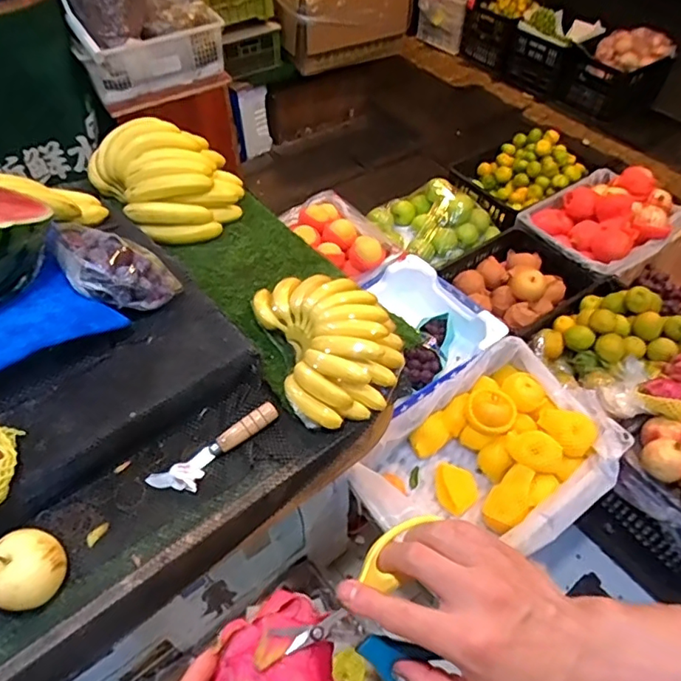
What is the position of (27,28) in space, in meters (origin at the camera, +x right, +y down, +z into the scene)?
(-0.977, -0.975, 1.699)

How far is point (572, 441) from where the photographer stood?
44.87 inches

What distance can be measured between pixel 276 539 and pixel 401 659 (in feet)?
2.428

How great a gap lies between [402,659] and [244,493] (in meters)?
0.367

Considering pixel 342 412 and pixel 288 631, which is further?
pixel 342 412

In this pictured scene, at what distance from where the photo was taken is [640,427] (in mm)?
1287

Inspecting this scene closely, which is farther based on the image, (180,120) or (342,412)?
(180,120)

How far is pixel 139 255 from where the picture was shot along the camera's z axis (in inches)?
29.12

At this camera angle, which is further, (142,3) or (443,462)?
(142,3)

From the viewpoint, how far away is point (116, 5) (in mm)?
1758

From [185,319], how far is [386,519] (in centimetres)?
54.2

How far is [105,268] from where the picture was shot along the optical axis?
68.4 centimetres

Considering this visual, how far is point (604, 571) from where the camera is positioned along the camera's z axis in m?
1.407

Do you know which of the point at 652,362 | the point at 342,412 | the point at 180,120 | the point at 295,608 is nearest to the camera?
the point at 295,608

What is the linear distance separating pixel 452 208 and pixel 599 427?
0.896 metres

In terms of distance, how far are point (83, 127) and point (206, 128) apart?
45.0 centimetres

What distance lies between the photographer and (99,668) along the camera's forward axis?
36.82 inches

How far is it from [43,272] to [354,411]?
1.488 ft

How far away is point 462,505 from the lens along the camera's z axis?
3.737ft

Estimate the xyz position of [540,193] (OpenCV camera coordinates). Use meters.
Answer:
(0.731, -0.539, 1.990)

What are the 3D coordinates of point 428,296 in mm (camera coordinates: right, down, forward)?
(239, -119, 1470)

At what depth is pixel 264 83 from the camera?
2469 millimetres

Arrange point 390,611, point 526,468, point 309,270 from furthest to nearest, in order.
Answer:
1. point 526,468
2. point 309,270
3. point 390,611
